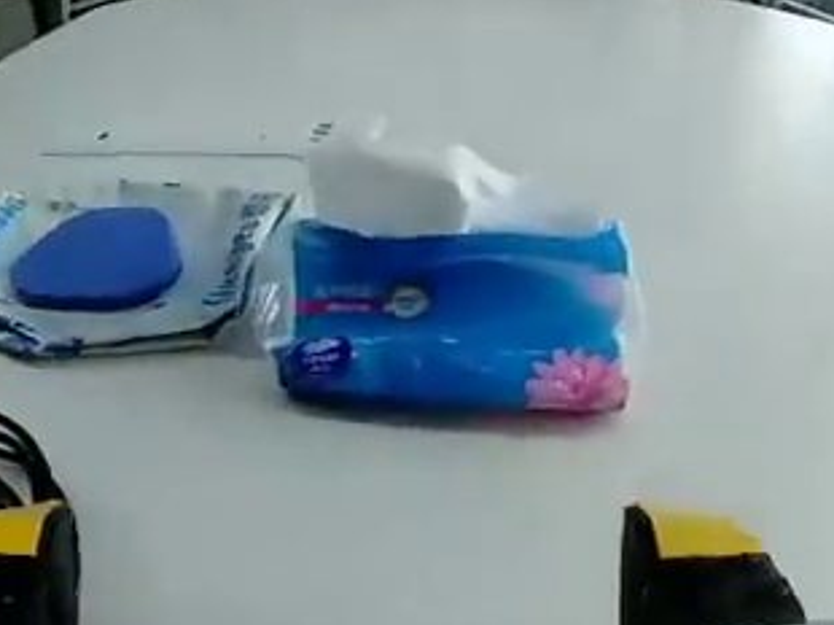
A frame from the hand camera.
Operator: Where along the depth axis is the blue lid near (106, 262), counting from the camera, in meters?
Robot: 0.293
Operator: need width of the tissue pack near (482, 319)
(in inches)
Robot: 2.5
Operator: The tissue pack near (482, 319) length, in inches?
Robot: 5.1
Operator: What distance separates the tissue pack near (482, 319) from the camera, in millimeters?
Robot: 209
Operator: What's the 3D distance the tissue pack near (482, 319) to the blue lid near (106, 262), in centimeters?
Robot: 20.0
